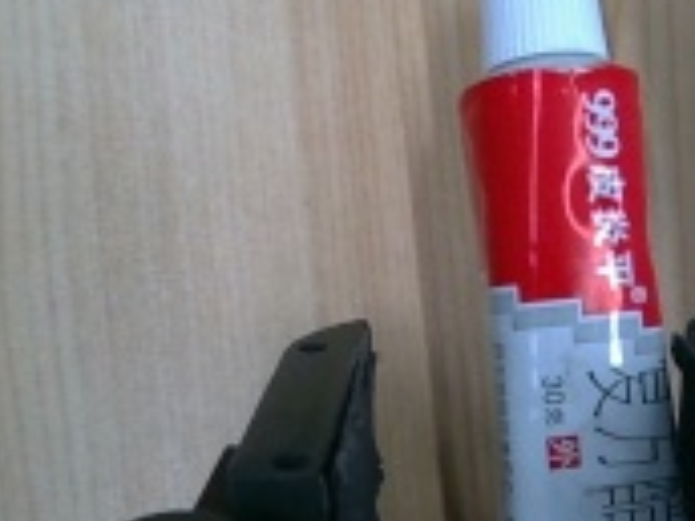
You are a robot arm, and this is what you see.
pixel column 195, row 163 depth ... 12.0 centimeters
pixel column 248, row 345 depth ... 11.7 centimeters
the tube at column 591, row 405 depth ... 8.8 centimeters
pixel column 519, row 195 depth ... 9.8 centimeters
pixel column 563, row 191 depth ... 9.6 centimeters
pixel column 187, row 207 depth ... 12.0 centimeters
